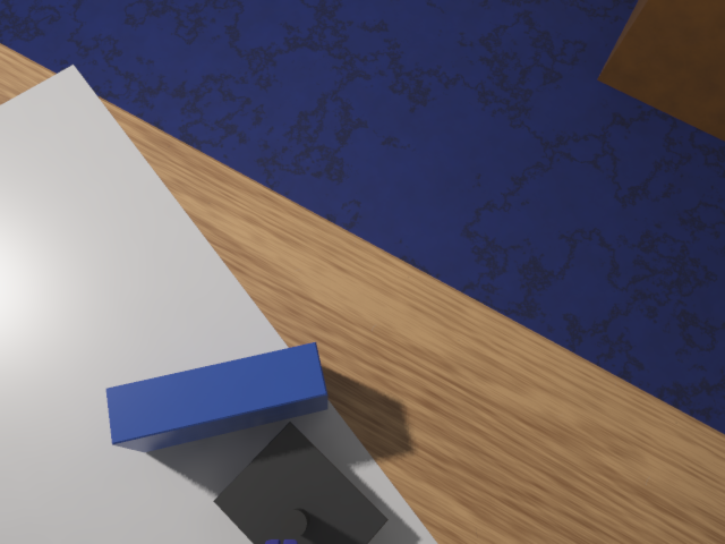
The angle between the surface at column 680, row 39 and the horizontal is 90 deg.
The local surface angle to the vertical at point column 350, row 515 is 90 deg.
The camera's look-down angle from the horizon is 71 deg.
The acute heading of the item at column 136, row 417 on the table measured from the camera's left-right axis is 13 deg.
